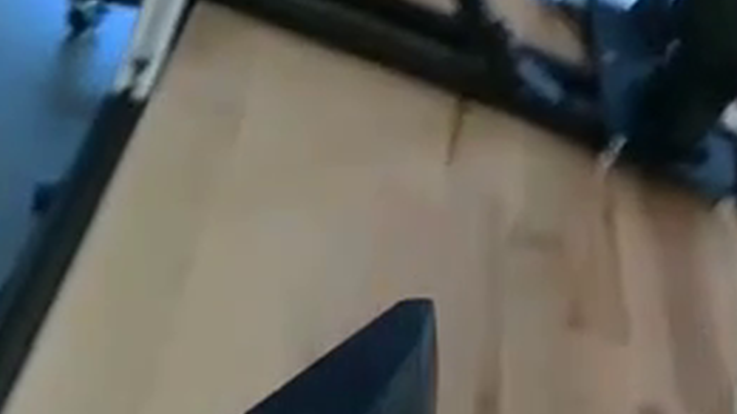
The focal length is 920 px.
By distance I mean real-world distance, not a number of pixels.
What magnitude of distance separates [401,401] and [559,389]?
1.503 ft

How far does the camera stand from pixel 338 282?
1.702 ft

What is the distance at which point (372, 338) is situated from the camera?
0.094m

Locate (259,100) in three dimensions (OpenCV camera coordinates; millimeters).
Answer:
(-65, -67, 595)

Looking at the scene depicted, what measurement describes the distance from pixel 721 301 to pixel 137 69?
41.1cm

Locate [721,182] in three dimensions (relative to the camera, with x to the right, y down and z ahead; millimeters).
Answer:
(276, -18, 685)

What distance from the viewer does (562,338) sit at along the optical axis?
547 millimetres

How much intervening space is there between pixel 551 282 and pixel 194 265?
0.720 ft

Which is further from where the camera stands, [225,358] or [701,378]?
[701,378]

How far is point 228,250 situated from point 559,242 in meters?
0.222

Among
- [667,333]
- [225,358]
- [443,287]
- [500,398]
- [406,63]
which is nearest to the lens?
[225,358]

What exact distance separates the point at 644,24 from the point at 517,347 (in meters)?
0.371

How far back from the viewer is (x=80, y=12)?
1.816m

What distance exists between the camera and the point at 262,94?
0.600 metres

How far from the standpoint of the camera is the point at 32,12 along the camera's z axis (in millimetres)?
1780

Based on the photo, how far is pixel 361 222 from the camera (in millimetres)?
555

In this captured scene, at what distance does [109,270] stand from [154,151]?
0.087 meters

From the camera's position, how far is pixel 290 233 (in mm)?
530

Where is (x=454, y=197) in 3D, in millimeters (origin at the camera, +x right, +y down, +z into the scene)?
(58, -7, 597)

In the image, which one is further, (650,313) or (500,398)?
(650,313)

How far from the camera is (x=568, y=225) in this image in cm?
61.7

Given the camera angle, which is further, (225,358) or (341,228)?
(341,228)

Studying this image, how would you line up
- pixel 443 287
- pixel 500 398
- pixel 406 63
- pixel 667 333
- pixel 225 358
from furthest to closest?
pixel 406 63 → pixel 667 333 → pixel 443 287 → pixel 500 398 → pixel 225 358
